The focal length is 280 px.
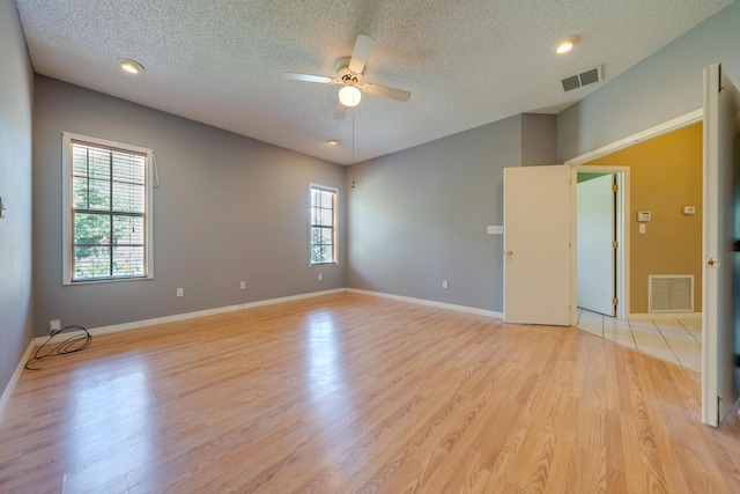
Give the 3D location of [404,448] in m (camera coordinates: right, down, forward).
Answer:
(0.18, 1.06, 1.47)

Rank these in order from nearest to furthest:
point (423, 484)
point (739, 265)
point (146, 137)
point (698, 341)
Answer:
point (423, 484), point (739, 265), point (698, 341), point (146, 137)

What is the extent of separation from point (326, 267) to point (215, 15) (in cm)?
442

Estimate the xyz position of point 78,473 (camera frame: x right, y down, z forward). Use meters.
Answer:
(-1.37, 1.06, 1.31)

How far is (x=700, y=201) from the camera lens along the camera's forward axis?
12.8ft

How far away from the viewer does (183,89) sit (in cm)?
321

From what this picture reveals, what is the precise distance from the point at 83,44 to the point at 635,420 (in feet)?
16.8

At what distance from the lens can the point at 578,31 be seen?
7.53ft

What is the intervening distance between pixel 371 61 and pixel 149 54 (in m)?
2.07

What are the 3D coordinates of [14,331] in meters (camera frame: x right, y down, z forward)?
(-2.71, 0.64, 2.12)

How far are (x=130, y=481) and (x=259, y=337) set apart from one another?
6.54ft

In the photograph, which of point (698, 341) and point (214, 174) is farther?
point (214, 174)

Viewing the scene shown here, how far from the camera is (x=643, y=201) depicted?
3.94 meters

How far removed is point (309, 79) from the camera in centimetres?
251

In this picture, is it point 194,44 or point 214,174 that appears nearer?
point 194,44

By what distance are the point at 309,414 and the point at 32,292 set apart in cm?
332

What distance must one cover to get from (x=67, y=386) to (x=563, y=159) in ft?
18.5

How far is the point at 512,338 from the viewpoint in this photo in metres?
3.23

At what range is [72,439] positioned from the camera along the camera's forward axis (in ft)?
5.06

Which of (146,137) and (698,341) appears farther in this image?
(146,137)

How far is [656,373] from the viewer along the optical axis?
233 centimetres

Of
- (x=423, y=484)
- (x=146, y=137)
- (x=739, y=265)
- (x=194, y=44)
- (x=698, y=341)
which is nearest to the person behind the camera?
(x=423, y=484)

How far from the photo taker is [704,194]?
1611 millimetres
